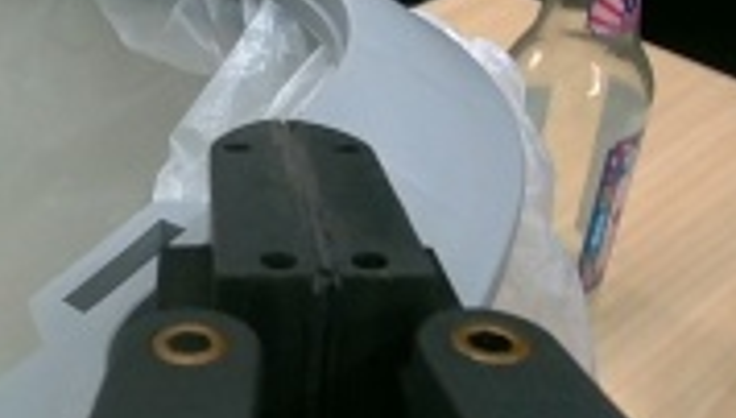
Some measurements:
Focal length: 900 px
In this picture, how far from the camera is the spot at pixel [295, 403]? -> About 8.4 centimetres.
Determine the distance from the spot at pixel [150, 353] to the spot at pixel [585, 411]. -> About 3.2 centimetres.
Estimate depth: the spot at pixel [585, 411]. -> About 6.8 centimetres.
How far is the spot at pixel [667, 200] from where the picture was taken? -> About 54.6 centimetres.
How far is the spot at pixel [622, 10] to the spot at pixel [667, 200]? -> About 20.0 centimetres.
